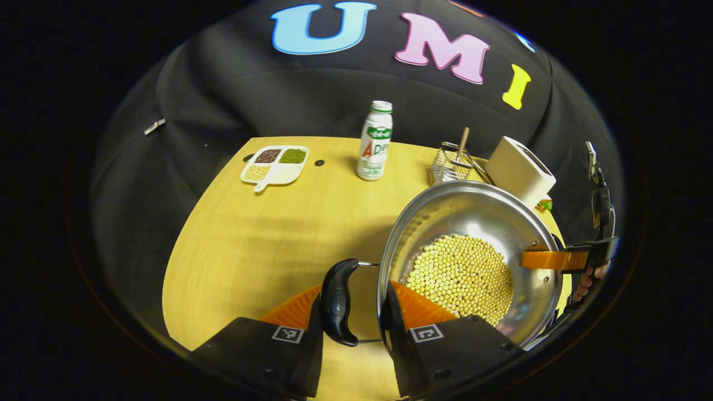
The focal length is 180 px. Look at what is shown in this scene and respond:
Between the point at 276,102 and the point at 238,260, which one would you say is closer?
the point at 238,260

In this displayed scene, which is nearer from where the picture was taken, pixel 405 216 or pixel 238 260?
pixel 405 216

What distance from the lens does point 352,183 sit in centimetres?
41.7

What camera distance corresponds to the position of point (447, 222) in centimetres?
21.0

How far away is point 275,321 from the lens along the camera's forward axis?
0.232 feet

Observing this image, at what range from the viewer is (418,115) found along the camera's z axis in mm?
578

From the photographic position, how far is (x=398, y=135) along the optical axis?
2.136 ft

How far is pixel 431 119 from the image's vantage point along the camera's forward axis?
1.929 ft

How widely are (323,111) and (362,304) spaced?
2.105 ft

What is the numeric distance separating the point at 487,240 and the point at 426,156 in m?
0.40

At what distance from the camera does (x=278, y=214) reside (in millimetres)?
337

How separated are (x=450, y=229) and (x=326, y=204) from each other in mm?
246

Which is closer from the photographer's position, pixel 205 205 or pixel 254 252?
pixel 254 252

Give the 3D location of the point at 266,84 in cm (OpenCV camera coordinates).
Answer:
(-29.8, -45.1, 40.9)

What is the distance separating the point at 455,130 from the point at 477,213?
60.2 cm

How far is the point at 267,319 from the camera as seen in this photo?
0.07 metres

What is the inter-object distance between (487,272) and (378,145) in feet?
1.05

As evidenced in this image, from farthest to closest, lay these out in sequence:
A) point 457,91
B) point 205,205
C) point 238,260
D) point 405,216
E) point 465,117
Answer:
1. point 465,117
2. point 457,91
3. point 205,205
4. point 238,260
5. point 405,216

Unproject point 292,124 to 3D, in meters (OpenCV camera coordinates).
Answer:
(-0.231, -0.331, 0.563)

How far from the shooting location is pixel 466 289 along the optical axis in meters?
0.16

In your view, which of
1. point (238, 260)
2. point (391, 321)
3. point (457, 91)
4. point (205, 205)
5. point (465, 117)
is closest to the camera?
point (391, 321)

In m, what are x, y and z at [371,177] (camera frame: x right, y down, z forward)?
(0.036, -0.070, 0.414)
